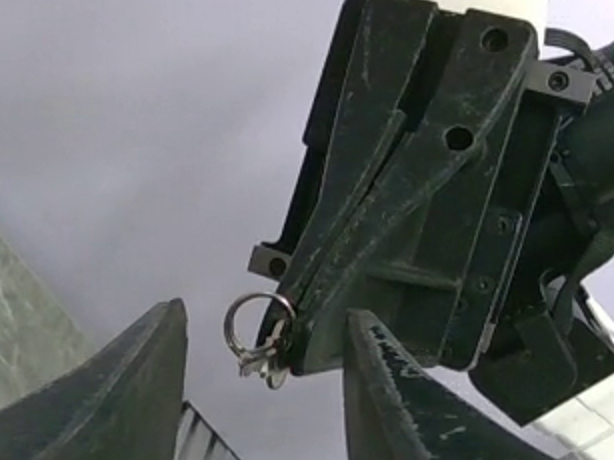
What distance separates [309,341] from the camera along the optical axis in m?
0.162

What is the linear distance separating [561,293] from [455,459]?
262mm

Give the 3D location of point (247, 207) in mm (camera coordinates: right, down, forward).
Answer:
(-56, -21, 723)

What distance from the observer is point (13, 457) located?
0.253 ft

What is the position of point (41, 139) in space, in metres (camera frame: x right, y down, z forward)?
(-0.245, -0.084, 0.715)

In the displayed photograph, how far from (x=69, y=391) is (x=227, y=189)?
2.048 feet

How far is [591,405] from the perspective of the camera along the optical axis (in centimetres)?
37.0

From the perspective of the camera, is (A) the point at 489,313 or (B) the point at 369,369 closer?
(B) the point at 369,369

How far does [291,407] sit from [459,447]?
74.2 centimetres

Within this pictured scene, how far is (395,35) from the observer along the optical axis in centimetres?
22.4

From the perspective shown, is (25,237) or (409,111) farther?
(25,237)

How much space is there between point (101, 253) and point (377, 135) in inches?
23.17

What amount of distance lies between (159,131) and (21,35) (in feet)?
0.476

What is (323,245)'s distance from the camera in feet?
0.590

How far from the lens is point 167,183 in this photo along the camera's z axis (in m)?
0.721

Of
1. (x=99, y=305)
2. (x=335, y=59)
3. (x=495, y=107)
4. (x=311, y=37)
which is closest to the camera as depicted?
(x=495, y=107)

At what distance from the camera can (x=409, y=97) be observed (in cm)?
22.0

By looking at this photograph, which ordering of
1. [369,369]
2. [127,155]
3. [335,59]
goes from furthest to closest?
[127,155] → [335,59] → [369,369]

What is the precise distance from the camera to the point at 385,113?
0.697 feet

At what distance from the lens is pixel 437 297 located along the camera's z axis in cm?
22.2

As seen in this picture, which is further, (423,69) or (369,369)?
(423,69)

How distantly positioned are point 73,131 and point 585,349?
0.513 m

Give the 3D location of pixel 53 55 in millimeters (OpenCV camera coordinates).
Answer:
(-224, -154, 684)
